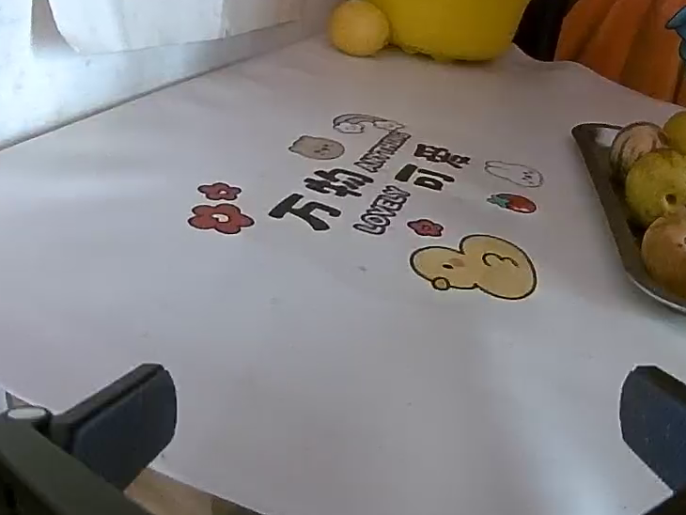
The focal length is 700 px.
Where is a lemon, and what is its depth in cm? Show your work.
Pixel: (357, 27)
Edges: (328, 27), (390, 27)
Apparent size = 390 - 328 = 62 px
True size ~ 6.1 cm
Depth = focal length * true size / apparent size = 700 * 6.1 / 62 = 68.9 cm
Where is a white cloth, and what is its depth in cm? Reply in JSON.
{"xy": [347, 397], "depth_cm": 23.1}
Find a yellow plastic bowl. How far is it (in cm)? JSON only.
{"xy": [441, 15], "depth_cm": 68.7}
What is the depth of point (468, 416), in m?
0.23
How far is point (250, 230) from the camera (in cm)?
32.5
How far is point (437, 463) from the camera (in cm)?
21.0
